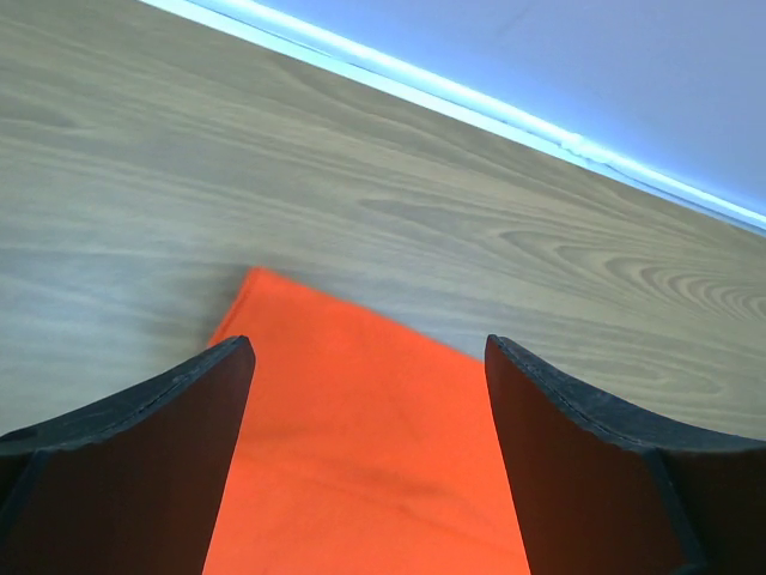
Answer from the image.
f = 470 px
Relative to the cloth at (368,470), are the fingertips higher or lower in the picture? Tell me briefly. In the picture, the fingertips appear higher than the cloth at (368,470).
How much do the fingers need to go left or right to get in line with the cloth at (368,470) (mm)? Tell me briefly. Just about 5 millimeters to the left.
